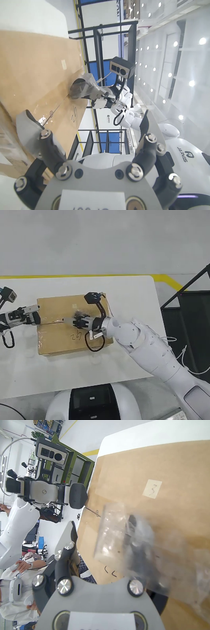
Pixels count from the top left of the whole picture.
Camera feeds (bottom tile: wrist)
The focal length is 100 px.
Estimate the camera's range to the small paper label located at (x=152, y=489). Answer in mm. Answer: approximately 108 mm
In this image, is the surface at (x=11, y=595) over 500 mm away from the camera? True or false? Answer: true
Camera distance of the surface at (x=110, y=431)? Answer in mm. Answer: approximately 1480 mm
